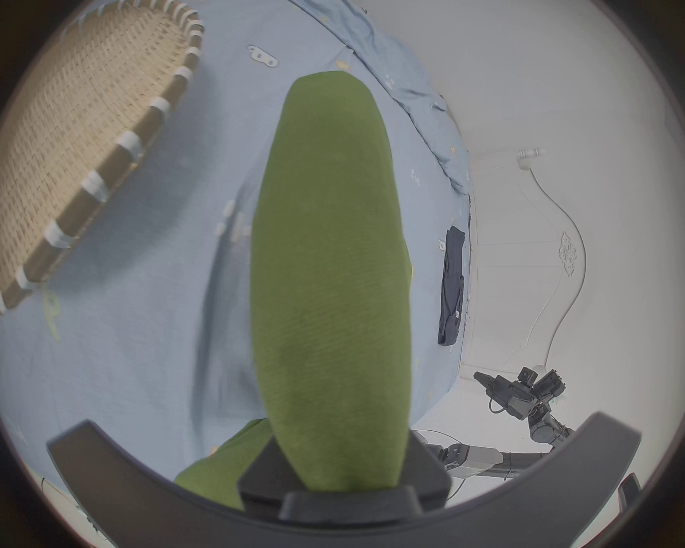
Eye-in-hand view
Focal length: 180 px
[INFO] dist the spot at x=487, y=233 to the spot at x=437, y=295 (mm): 737
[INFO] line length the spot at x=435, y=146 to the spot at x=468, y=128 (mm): 1280
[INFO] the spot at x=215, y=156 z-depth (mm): 129
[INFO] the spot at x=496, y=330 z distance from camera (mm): 747
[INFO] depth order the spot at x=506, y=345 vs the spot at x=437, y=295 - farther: spot at x=506, y=345
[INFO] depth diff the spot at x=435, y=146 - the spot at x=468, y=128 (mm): -619
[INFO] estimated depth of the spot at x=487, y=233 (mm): 887
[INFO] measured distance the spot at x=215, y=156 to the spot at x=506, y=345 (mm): 1177
